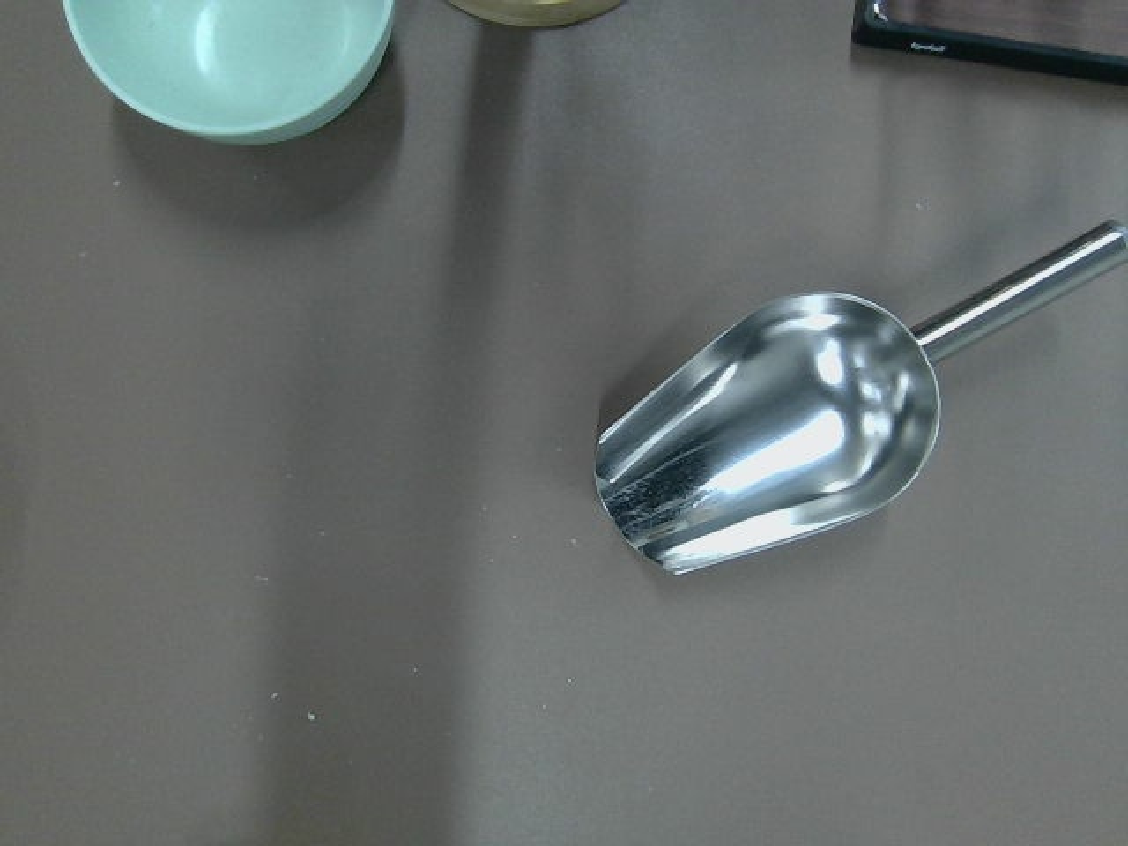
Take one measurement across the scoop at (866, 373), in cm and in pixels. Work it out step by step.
Real span ≈ 8.4 cm
Edge pixels: (840, 294), (904, 488)
Span in the image = √((904 - 840)² + (488 - 294)²) = 204 px
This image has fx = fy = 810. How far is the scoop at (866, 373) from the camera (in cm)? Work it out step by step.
Distance from the camera = focal length × real span / span in the image = 810 × 8.4 / 204 = 33.4 cm
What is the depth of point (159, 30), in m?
0.369
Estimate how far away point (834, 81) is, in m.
0.383
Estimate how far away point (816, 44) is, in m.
0.383
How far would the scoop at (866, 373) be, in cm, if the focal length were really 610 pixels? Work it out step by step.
Distance from the camera = focal length × real span / span in the image = 610 × 8.4 / 204 = 25.1 cm
